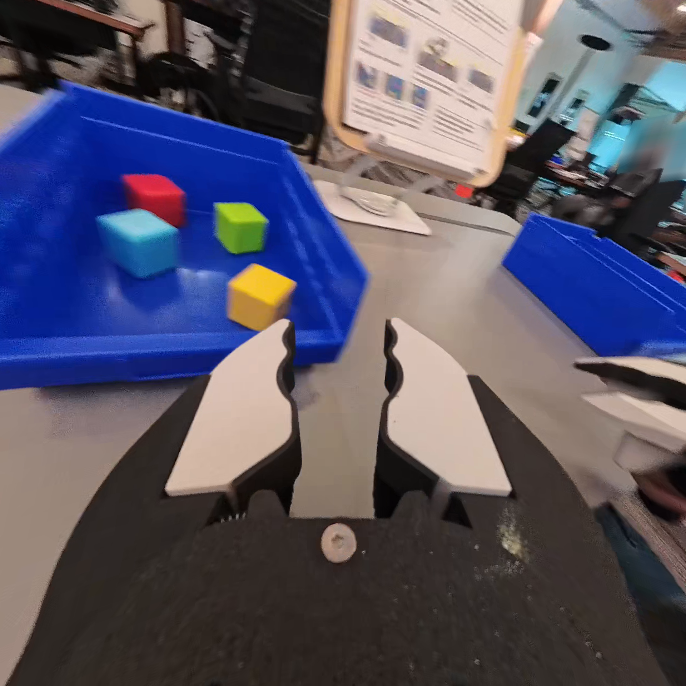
(1) what depth is point (x=252, y=134) at
Reply in plain English.
Solution: The z-distance from the camera to point (x=252, y=134) is 339 millimetres.
(2) Estimate the distance from the camera to point (x=125, y=382). Reply in plain English.
Solution: The depth of point (x=125, y=382) is 200 millimetres.
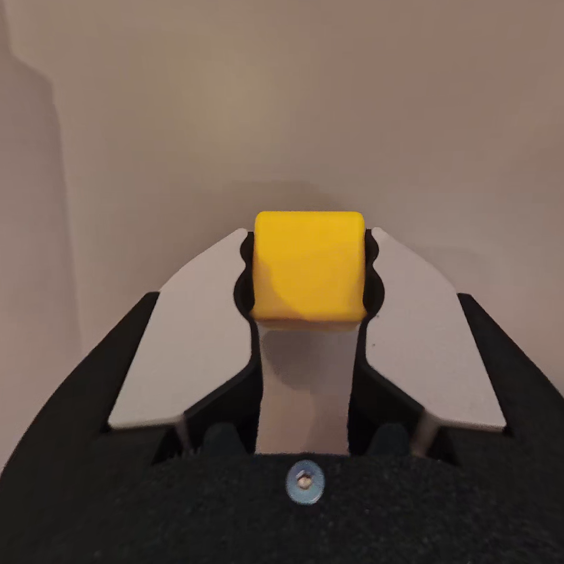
(3) what depth is point (x=104, y=393) at
Reply in plain English.
Solution: The z-distance from the camera to point (x=104, y=393) is 71 millimetres.
(4) Estimate the distance from the camera to point (x=375, y=217). Reply in plain English.
Solution: The depth of point (x=375, y=217) is 166 millimetres.
